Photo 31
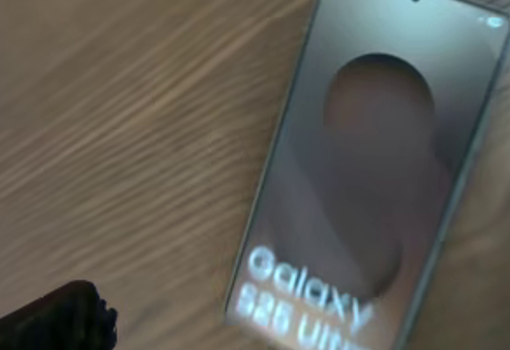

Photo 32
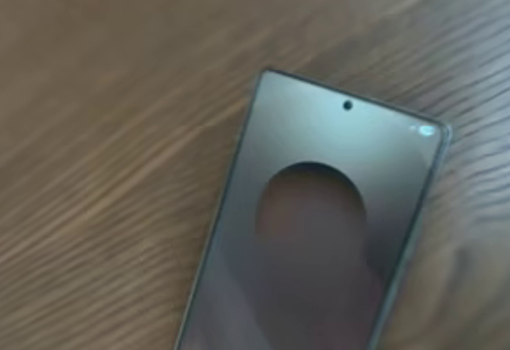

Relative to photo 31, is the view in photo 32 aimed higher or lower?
higher
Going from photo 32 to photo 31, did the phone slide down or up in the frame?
up
